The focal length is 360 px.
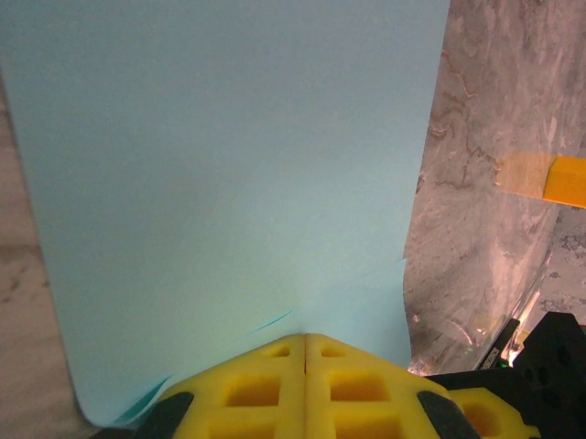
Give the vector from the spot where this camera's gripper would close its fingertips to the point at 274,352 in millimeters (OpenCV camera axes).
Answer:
(-7, -5, -12)

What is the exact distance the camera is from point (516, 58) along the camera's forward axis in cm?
16.3

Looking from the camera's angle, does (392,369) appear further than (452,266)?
No

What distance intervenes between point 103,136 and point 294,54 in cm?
3.7

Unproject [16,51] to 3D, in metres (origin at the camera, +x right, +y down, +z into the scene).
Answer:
(-0.030, -0.018, 0.038)

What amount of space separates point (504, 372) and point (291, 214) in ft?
0.337

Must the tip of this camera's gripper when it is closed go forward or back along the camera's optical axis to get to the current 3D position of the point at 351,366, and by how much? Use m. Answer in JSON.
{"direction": "back", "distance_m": 0.021}

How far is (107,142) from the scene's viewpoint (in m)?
0.046

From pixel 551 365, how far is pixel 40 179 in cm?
16.0

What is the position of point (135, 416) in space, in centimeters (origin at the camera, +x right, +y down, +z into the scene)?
(-2.8, 3.4, 6.2)

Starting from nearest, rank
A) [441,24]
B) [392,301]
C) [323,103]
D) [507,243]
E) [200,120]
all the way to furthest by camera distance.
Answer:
[200,120], [323,103], [441,24], [392,301], [507,243]

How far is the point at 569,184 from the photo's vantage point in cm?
31.4

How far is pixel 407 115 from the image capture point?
10.4 centimetres

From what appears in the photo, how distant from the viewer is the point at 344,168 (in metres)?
0.087

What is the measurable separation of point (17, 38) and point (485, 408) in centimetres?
14.5

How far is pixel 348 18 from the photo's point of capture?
0.241 feet

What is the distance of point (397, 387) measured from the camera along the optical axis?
0.212ft

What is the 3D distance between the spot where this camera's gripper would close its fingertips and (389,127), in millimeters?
65

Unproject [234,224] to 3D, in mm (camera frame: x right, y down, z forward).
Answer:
(-12, 1, 67)

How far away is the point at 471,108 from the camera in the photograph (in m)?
0.138

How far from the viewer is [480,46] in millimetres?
129

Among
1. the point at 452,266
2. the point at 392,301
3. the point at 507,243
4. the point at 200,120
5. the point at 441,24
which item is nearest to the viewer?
the point at 200,120

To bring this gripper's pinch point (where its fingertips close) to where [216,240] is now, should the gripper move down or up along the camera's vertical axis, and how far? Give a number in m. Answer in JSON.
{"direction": "up", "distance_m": 0.031}

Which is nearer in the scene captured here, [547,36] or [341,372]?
[341,372]

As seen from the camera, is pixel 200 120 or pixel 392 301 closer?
pixel 200 120

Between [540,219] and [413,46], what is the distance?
352 mm

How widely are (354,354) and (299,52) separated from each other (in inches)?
2.46
